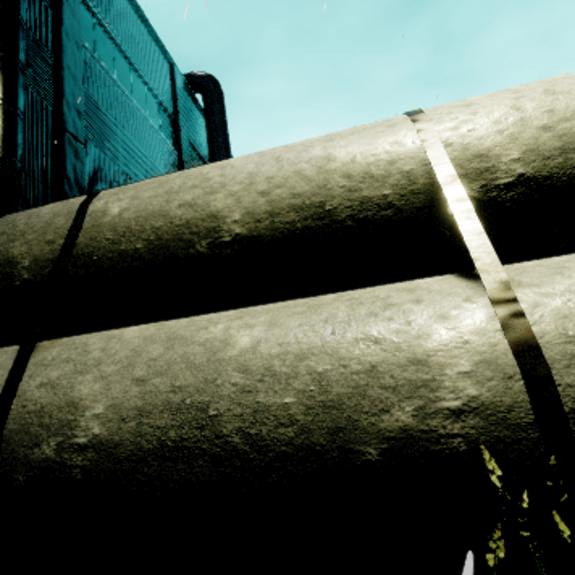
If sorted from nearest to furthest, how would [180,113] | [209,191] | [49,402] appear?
[49,402] → [209,191] → [180,113]

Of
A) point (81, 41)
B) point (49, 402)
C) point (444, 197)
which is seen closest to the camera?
point (49, 402)

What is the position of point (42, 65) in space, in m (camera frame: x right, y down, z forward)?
(-5.33, -4.86, 10.28)

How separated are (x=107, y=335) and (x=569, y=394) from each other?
9.39ft

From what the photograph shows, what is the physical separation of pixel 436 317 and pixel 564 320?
1.91ft

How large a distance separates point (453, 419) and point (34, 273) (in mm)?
3672

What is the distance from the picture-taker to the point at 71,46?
11326 mm

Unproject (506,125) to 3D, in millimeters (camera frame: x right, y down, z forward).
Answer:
(1585, -1219, 4105)

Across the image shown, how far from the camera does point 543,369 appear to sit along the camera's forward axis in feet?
8.99

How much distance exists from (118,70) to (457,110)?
1337 centimetres

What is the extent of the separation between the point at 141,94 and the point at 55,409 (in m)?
15.5

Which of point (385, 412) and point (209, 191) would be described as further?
point (209, 191)

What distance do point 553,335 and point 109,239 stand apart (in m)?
3.37

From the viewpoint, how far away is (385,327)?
310 centimetres

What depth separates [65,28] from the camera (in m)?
11.1

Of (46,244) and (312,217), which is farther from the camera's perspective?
(46,244)

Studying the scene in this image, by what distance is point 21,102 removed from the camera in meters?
6.84

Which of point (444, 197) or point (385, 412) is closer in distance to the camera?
point (385, 412)

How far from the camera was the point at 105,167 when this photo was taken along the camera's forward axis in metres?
12.6

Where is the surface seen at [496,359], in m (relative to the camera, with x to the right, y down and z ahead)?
(1.01, 0.35, 2.83)

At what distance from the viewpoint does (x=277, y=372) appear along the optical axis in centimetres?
303

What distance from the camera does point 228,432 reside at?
2.91m

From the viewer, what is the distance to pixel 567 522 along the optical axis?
2603 millimetres
